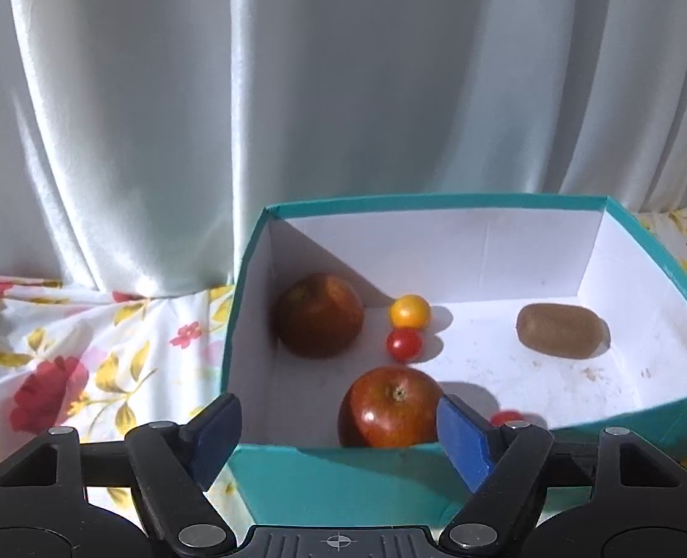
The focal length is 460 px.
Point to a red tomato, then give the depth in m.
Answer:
(403, 344), 0.339 m

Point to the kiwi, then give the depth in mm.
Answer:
(559, 329), 334 mm

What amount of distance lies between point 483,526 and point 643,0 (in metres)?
0.495

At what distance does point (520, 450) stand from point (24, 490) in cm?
9.7

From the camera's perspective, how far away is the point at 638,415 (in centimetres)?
17.8

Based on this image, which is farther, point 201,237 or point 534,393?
point 201,237

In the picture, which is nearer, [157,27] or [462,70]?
[157,27]

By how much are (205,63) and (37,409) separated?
1.021ft

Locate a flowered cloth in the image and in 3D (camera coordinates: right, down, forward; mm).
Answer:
(28,377), at (-267, 82, 317)

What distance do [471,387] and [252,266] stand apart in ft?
0.597

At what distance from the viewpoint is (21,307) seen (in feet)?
1.206

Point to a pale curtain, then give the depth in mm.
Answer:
(336,39), 316 mm

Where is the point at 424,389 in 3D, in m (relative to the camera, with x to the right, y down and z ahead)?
(0.048, 0.066, 0.265)

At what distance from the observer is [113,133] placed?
30.9cm

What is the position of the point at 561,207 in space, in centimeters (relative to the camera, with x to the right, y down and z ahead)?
(17.8, -5.9, 34.3)

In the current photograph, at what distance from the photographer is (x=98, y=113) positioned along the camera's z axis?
0.293 metres

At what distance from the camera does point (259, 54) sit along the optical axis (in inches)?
11.53

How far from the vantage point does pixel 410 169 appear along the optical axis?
0.420 m

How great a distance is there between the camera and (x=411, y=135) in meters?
0.397

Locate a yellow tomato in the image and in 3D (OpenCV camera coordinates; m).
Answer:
(411, 310), at (0.054, 0.025, 0.361)

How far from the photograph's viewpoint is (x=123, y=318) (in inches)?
15.90

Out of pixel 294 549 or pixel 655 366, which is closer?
pixel 294 549

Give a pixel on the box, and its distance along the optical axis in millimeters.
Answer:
[397, 488], 198 millimeters
